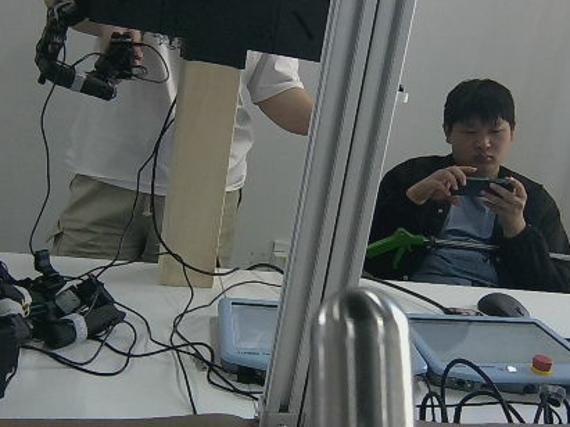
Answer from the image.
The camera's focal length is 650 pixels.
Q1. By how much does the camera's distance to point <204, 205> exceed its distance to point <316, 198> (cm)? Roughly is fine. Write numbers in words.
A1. Sixty-one centimetres.

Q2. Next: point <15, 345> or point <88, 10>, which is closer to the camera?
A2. Point <15, 345>.

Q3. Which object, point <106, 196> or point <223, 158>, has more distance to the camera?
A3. Point <106, 196>.

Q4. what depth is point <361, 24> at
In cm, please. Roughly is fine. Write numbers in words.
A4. Forty-nine centimetres.

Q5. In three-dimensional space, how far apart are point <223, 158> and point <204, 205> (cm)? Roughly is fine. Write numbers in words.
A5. Nine centimetres.

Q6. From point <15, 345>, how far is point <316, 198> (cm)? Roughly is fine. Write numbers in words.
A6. Forty-five centimetres.

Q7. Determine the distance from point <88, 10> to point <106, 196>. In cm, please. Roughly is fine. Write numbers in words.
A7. Fifty-one centimetres.

